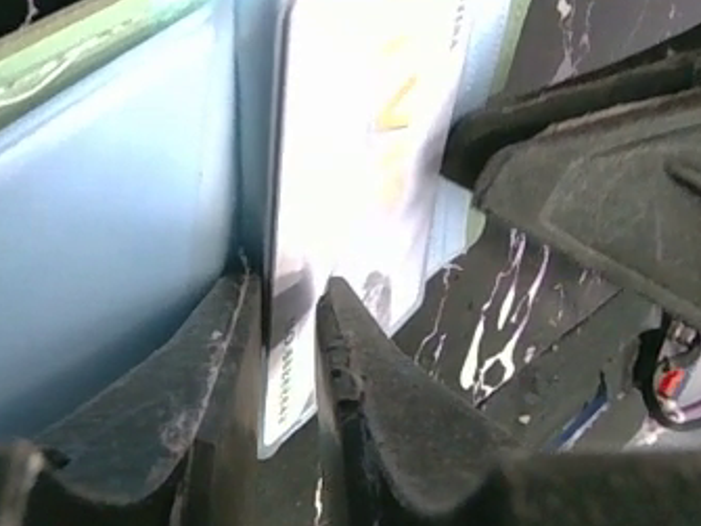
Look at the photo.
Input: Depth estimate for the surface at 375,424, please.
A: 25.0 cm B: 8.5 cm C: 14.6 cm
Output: B
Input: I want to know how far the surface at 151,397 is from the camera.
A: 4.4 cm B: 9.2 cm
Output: B
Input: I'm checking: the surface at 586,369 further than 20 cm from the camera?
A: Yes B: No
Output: A
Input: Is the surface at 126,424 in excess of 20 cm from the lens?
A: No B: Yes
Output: A
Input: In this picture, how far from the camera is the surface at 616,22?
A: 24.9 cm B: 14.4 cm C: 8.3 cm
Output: A
